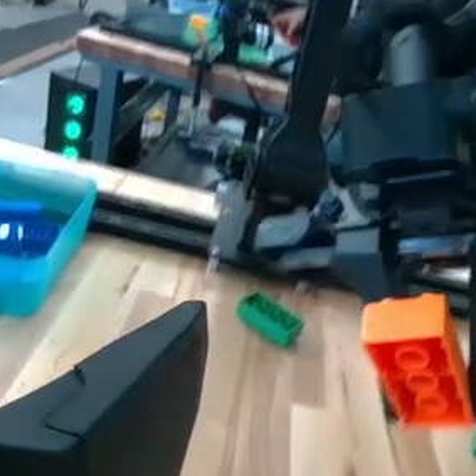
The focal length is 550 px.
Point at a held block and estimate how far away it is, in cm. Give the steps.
Position in the image: (424, 360)
Edges: (377, 373), (461, 354)
Size in the image = √((461 − 377)² + (373 − 354)²) = 86 px
Real size ≈ 3.4 cm
Distance = focal length × real size ÷ size in the image = 550 × 3.4 ÷ 86 = 21.7 cm
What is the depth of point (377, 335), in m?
0.213
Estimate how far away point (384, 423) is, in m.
0.492
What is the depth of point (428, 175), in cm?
24.6
